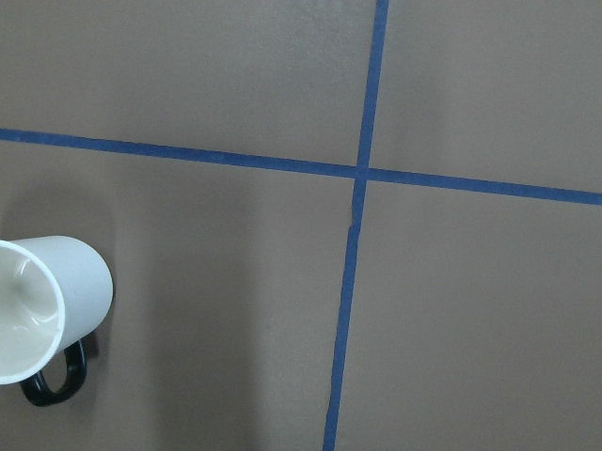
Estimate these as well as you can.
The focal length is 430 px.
Question: camera to the spot at (406, 316) distance pls
Use cm. Answer in JSON.
Answer: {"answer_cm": 36.9}

Question: What is the depth value of the spot at (218, 57)? Use cm. Answer in JSON.
Answer: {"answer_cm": 35.7}

Question: does the camera sit more than 60 centimetres from the spot at (107, 340)
Answer in JSON.
Answer: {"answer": false}

Question: What is the distance between the camera and the spot at (29, 203)? Use cm. Answer in JSON.
Answer: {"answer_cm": 36.5}

Question: How far does the spot at (101, 189) lie from the point of view of this shot? Use cm. Answer in JSON.
Answer: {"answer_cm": 36.4}

Question: Say the depth of the spot at (476, 119). Use cm. Answer in JSON.
Answer: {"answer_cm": 35.9}

Question: Would you say the spot at (574, 152) lies more than 74 centimetres from where the camera is? Answer in JSON.
Answer: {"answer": false}

